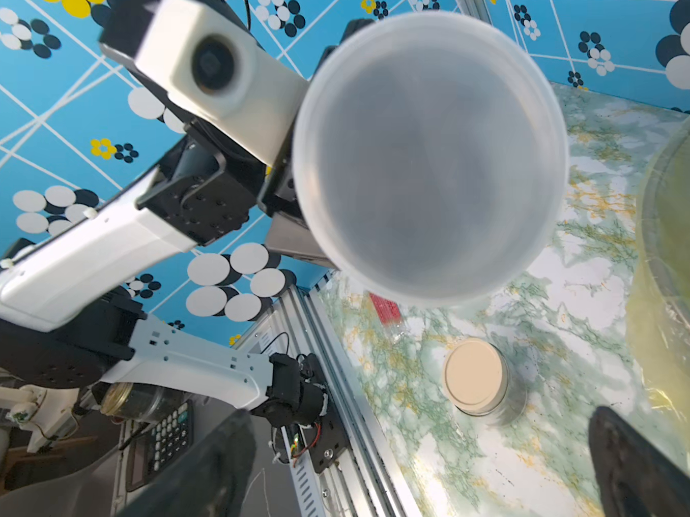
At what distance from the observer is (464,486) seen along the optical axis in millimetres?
442

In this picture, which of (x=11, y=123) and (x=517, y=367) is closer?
(x=517, y=367)

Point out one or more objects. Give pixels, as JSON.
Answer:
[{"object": "lid", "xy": [431, 156]}]

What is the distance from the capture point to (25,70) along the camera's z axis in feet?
1.904

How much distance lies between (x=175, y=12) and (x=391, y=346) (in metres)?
0.551

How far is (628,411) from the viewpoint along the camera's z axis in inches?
14.19

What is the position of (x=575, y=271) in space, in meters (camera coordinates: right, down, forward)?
(0.350, 0.020, 0.463)

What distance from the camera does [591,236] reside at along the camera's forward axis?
47.0 centimetres

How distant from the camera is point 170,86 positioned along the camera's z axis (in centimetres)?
13.7

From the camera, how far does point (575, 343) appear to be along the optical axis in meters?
0.425

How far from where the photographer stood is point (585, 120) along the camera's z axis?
1.843 ft

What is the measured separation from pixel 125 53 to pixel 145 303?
73.4 cm

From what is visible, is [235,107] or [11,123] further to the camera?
[11,123]

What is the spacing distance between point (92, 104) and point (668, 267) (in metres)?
0.782

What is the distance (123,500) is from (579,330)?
96.2 centimetres

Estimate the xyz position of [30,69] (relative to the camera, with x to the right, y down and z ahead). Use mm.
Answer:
(-447, -260, 581)

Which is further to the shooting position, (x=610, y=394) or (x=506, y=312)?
(x=506, y=312)

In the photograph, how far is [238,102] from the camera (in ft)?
0.514
